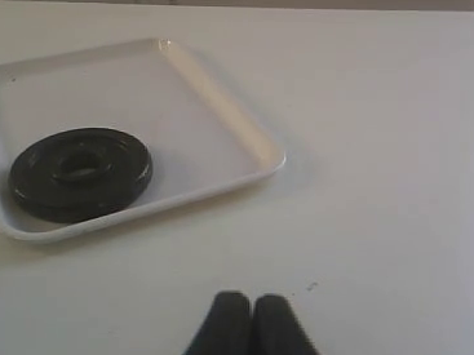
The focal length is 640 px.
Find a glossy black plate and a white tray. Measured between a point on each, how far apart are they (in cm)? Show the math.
Glossy black plate: at (80, 173), depth ≈ 42.9 cm
White tray: at (98, 76), depth ≈ 57.3 cm
Gap across the image ≈ 8.8 cm
Depth gap = 57.3 − 42.9 = 14.4 cm
Straight-line distance = √(gap across the image² + depth gap²) = √(8.8² + 14.4²) = 16.9 cm
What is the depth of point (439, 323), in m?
0.331
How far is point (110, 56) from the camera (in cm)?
60.1
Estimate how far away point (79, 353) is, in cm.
32.4
